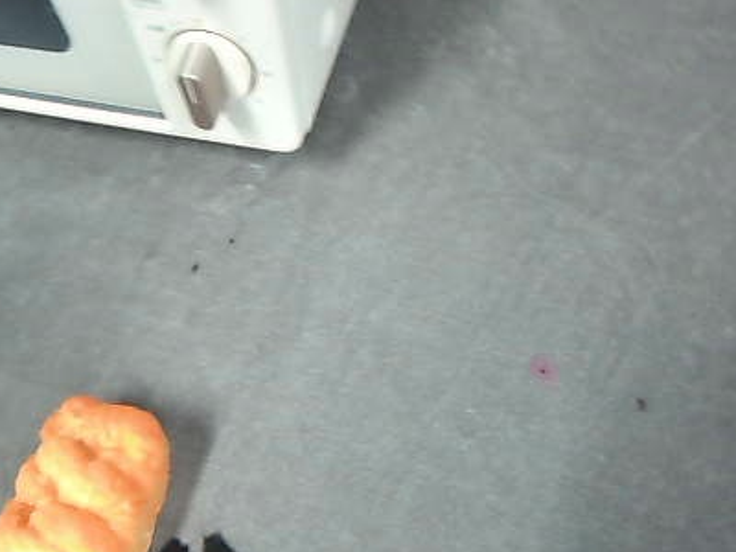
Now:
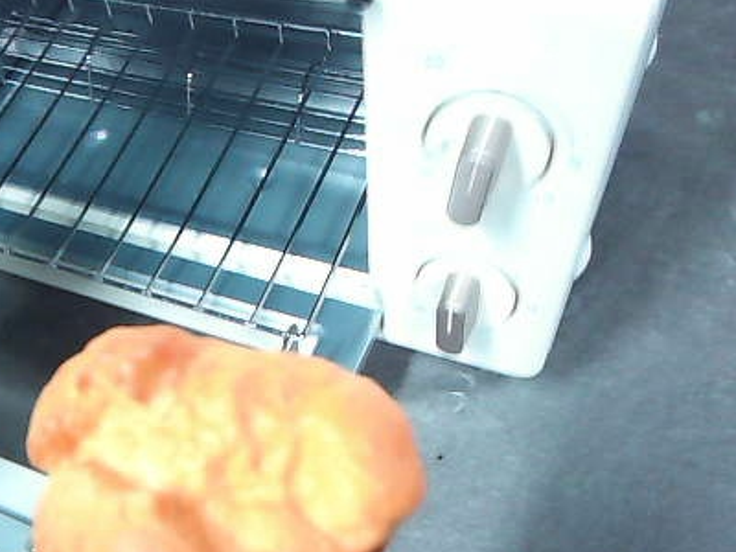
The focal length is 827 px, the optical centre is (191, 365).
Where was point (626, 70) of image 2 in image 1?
out of view
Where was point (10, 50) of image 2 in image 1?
out of view
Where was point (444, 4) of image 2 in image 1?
out of view
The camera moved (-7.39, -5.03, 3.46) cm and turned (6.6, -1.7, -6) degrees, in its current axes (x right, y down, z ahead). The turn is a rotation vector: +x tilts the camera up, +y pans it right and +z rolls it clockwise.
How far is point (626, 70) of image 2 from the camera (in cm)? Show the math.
Same point in image 1: out of view, so can't triangulate
Estimated depth ~ 20.6 cm
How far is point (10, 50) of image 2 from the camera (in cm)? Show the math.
Same point in image 1: out of view, so can't triangulate
Estimated depth ~ 49.4 cm
